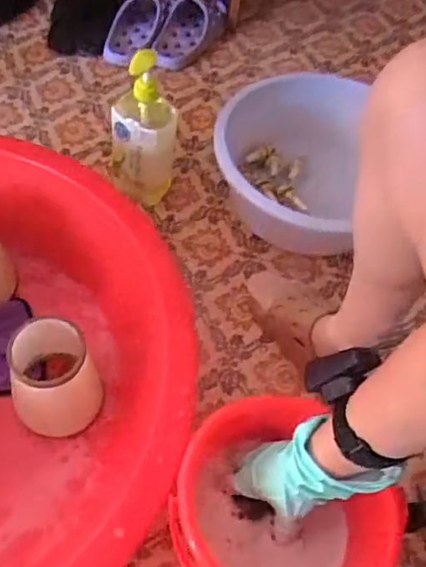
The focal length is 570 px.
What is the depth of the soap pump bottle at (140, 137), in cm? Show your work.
Endpoints: (145, 49), (145, 206)
Physical size ≈ 24.7 cm
Size in pixels = 206 - 49 = 157 px
Depth = focal length · physical size / size in pixels = 570 · 24.7 / 157 = 89.7 cm
